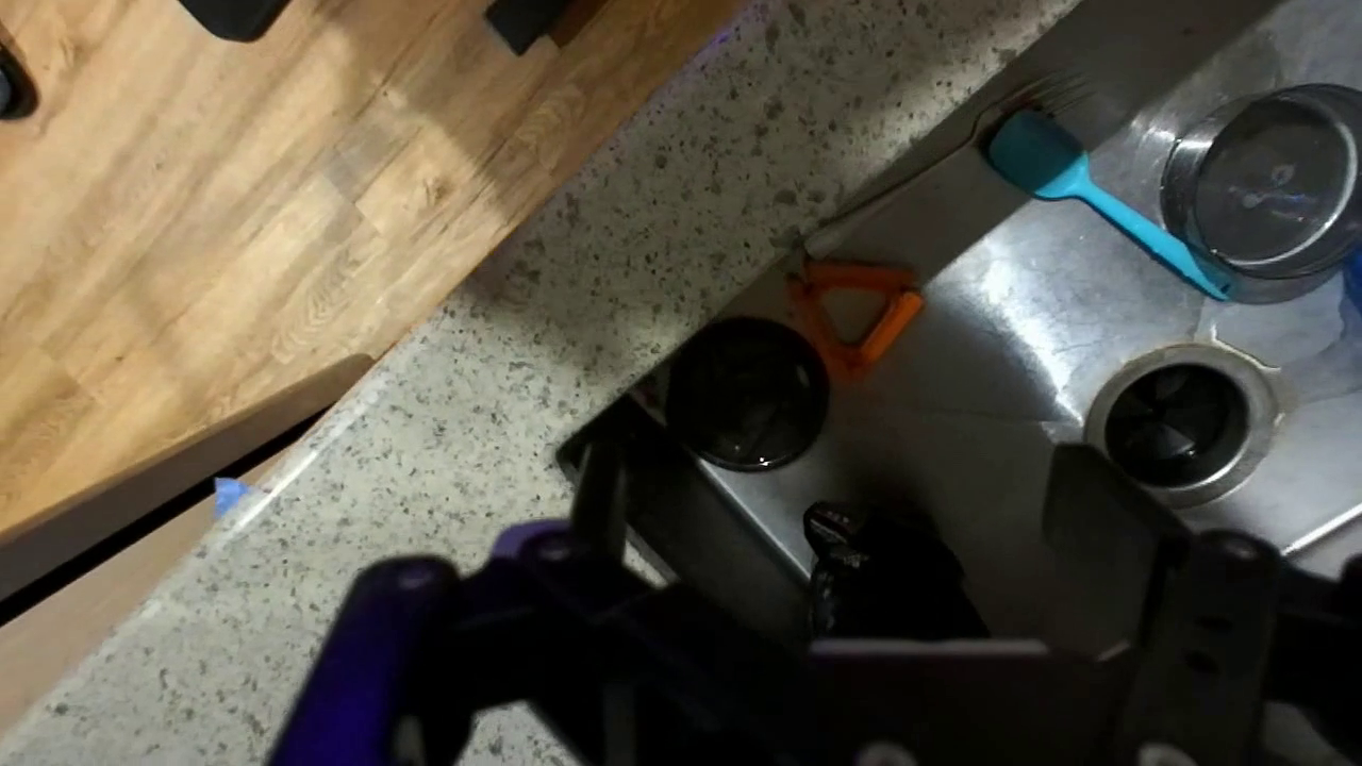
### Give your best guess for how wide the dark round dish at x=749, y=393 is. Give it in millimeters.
110 mm.

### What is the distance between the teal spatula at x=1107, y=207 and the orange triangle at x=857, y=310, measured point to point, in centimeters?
15.9 cm.

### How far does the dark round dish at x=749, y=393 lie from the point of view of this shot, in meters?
0.527 m.

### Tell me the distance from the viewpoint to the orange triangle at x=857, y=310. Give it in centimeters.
51.1 cm.

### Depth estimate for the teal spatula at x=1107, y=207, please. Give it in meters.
0.474 m.

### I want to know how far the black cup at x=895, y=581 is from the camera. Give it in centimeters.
42.4 cm.

